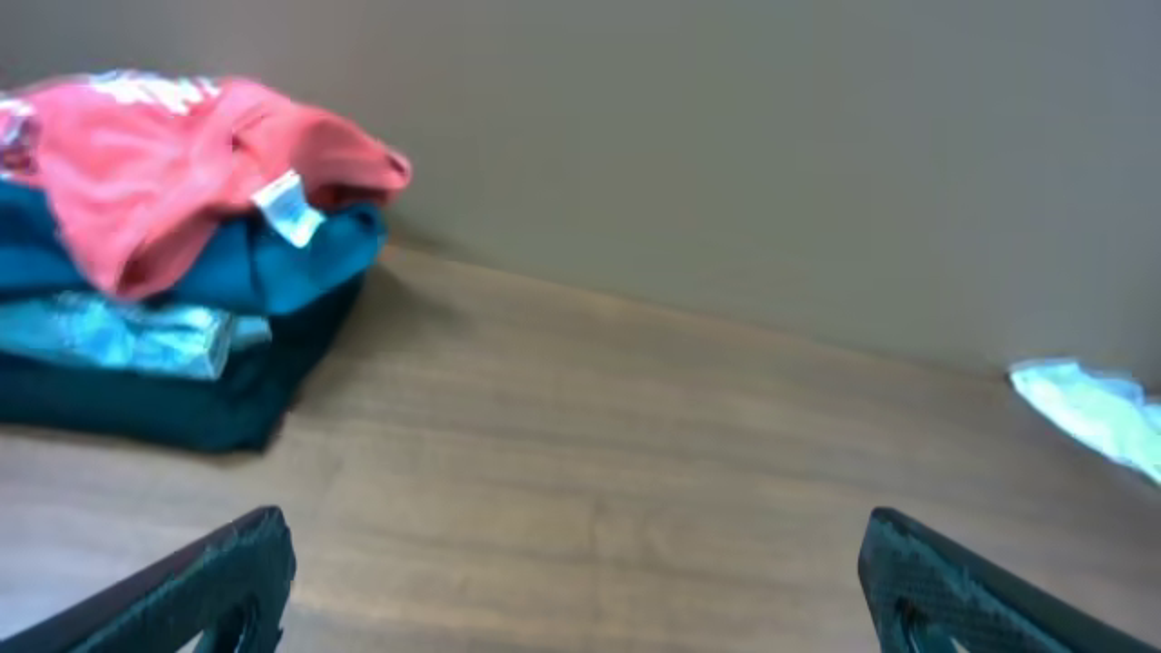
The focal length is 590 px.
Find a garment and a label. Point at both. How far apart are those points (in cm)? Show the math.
Garment: pixel (155, 155), depth ≈ 35.3 cm
Label: pixel (296, 218), depth ≈ 37.2 cm
Offset across the image ≈ 8.6 cm
Depth offset = 37.2 − 35.3 = 1.9 cm
Straight-line distance = √(offset across the image² + depth offset²) = √(8.6² + 1.9²) = 8.8 cm
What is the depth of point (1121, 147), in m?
0.543
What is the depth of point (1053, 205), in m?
0.580
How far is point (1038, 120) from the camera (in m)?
0.528
